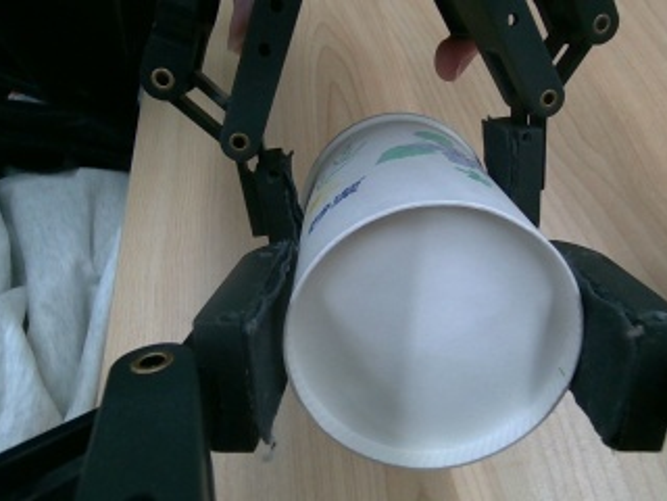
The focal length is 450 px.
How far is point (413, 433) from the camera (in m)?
0.082
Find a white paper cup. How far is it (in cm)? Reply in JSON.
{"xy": [434, 320], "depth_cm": 7.6}
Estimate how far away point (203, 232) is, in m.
0.236
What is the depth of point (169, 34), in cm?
11.2
